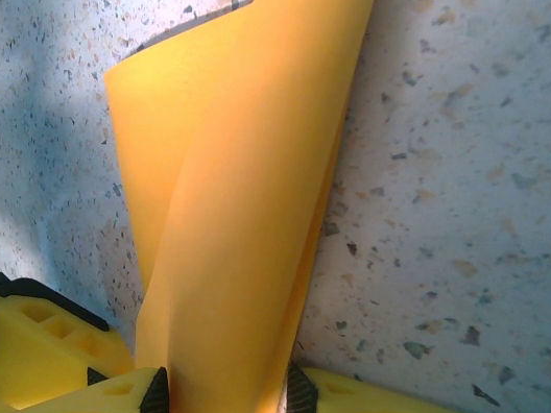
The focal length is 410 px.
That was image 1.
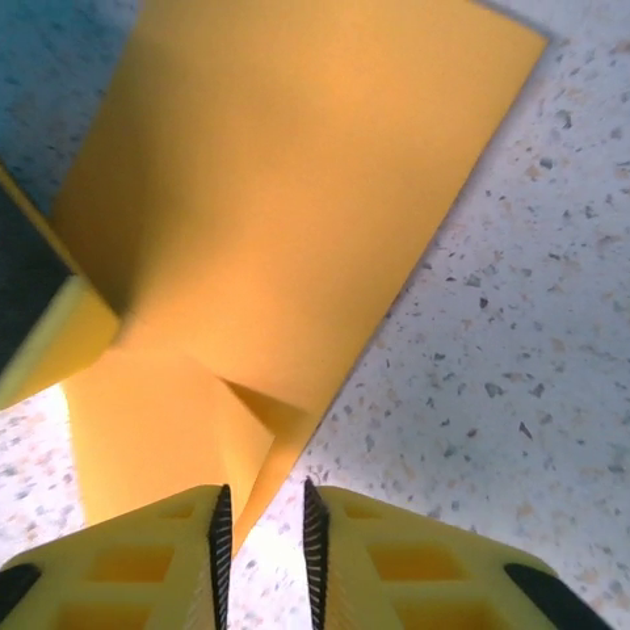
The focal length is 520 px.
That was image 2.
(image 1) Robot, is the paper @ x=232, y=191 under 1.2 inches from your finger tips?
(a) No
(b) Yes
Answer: (a)
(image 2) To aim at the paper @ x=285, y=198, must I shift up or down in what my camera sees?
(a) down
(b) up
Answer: (b)
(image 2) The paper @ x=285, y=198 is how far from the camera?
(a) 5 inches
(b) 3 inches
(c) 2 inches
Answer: (a)
